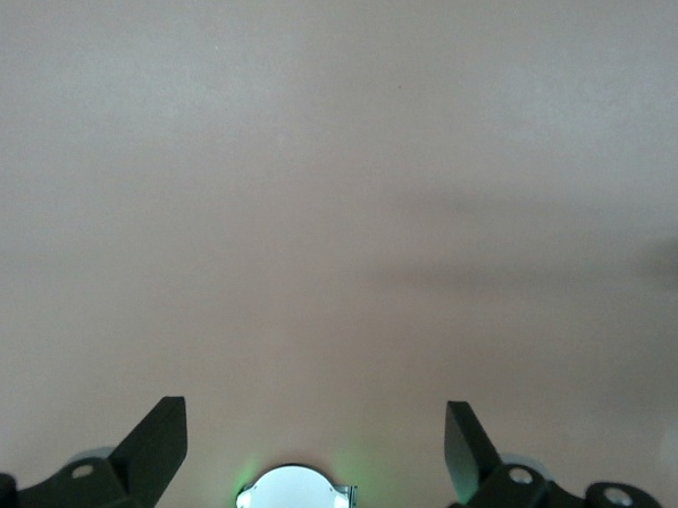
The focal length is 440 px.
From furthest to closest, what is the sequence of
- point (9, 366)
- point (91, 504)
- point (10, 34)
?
point (9, 366)
point (10, 34)
point (91, 504)

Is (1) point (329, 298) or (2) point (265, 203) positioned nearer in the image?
(2) point (265, 203)

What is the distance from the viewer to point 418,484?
756 mm

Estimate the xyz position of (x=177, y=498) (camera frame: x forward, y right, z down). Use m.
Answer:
(0.752, -0.277, 0.421)

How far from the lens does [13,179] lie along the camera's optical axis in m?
0.604

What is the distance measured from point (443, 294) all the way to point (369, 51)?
357mm

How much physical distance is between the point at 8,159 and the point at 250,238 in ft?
1.113

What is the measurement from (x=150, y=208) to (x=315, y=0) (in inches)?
13.89

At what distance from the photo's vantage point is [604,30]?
0.569m

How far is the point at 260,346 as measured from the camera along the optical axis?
2.228 ft

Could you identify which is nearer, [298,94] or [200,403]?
[298,94]

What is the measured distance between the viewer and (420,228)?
635mm

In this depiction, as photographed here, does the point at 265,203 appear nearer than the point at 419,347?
Yes

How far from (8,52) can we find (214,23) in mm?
264

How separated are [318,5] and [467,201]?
0.326 metres

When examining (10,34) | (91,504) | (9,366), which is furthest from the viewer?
(9,366)

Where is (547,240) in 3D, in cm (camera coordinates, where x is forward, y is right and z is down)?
(64.4, 30.9, -1.9)

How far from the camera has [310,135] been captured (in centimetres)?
59.7

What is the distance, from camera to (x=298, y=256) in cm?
64.2

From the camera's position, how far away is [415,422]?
722 mm

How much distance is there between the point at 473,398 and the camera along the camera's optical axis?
712 millimetres

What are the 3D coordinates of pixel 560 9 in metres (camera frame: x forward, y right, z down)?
(0.561, 0.286, -0.316)

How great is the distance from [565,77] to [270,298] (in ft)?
1.679
